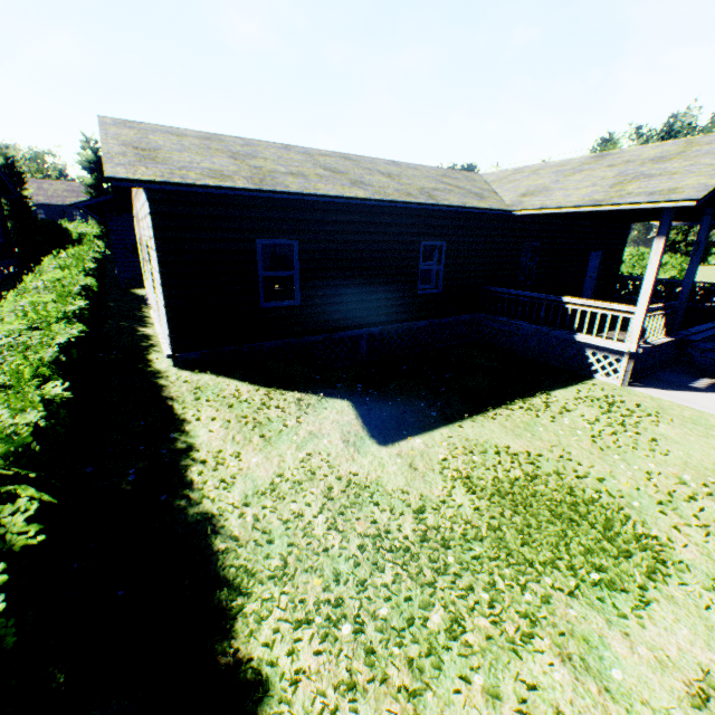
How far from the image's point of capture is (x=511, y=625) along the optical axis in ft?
11.6

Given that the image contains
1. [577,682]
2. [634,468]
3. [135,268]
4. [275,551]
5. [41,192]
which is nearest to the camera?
[577,682]

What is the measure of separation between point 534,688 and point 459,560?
50.0 inches

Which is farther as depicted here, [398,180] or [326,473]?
[398,180]

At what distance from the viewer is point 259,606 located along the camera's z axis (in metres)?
3.68

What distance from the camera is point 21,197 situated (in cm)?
3672

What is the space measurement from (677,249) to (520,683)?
269ft

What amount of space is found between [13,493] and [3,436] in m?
0.54

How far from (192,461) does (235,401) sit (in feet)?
6.34

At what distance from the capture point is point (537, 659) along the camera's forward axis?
3.25 m

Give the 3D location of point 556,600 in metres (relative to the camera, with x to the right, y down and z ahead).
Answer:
(2.12, 2.58, 3.79)

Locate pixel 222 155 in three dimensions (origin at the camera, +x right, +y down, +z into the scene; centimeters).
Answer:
(-331, -495, 878)

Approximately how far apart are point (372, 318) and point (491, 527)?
6984mm

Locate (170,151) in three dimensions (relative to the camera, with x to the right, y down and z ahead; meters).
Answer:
(-4.20, -4.62, 8.02)

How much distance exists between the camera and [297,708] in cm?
289

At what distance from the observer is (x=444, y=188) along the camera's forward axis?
11531 mm

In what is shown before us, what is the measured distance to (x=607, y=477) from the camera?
5.78 m

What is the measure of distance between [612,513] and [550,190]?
9.92 meters

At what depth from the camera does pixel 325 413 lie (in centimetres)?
720

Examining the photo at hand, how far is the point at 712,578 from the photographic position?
404cm

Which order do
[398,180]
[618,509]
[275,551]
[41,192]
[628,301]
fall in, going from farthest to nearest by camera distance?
[41,192] > [628,301] > [398,180] > [618,509] > [275,551]

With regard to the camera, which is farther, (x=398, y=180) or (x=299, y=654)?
(x=398, y=180)
